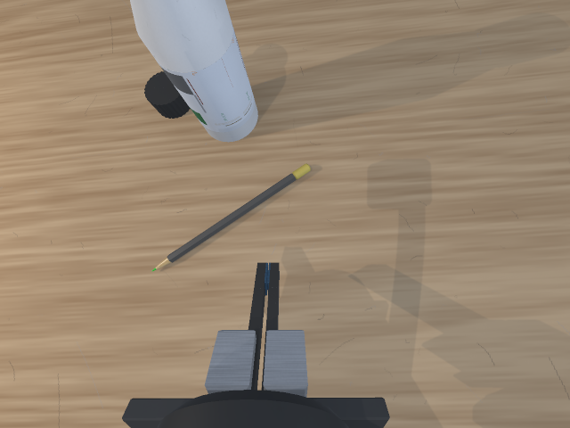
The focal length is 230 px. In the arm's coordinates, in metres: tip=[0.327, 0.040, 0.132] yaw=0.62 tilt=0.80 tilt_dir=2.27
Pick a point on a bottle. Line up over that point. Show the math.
Bottle: at (200, 61)
Where the gripper would land, going straight down: (276, 268)
Offset right in the image ≈ -0.033 m
Offset up in the image ≈ 0.109 m
Image right, in the arm's axes = (cos(yaw), sin(yaw)) = (cos(0.62), sin(0.62)) = (0.814, 0.581)
Image up, in the arm's axes = (-sin(yaw), cos(yaw)) = (-0.581, 0.814)
Move = offset right * image right + offset up * image up = -0.033 * (0.814, 0.581) + 0.109 * (-0.581, 0.814) = (-0.090, 0.070) m
Target = tip + move = (0.327, 0.040) + (-0.090, 0.070) = (0.237, 0.110) m
Length of the move = sqrt((-0.090)^2 + 0.070^2) = 0.114 m
Lined up before moving (within 0.02 m)? 0.114 >= 0.02, so no
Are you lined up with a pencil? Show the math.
Pencil: at (234, 216)
Where the gripper would land, going straight down: (276, 268)
Offset right in the image ≈ -0.032 m
Offset up in the image ≈ 0.040 m
Image right, in the arm's axes = (cos(yaw), sin(yaw)) = (cos(0.62), sin(0.62)) = (0.814, 0.581)
Image up, in the arm's axes = (-sin(yaw), cos(yaw)) = (-0.581, 0.814)
Move = offset right * image right + offset up * image up = -0.032 * (0.814, 0.581) + 0.040 * (-0.581, 0.814) = (-0.049, 0.014) m
Target = tip + move = (0.327, 0.040) + (-0.049, 0.014) = (0.278, 0.054) m
Length of the move = sqrt((-0.049)^2 + 0.014^2) = 0.051 m
Lined up (within 0.02 m)? 0.051 >= 0.02, so no
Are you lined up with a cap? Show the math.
Cap: at (165, 96)
Where the gripper would land, going straight down: (276, 268)
Offset right in the image ≈ -0.093 m
Offset up in the image ≈ 0.141 m
Image right, in the arm's axes = (cos(yaw), sin(yaw)) = (cos(0.62), sin(0.62)) = (0.814, 0.581)
Image up, in the arm's axes = (-sin(yaw), cos(yaw)) = (-0.581, 0.814)
Move = offset right * image right + offset up * image up = -0.093 * (0.814, 0.581) + 0.141 * (-0.581, 0.814) = (-0.158, 0.061) m
Target = tip + move = (0.327, 0.040) + (-0.158, 0.061) = (0.169, 0.101) m
Length of the move = sqrt((-0.158)^2 + 0.061^2) = 0.169 m
Lined up (within 0.02 m)? 0.169 >= 0.02, so no
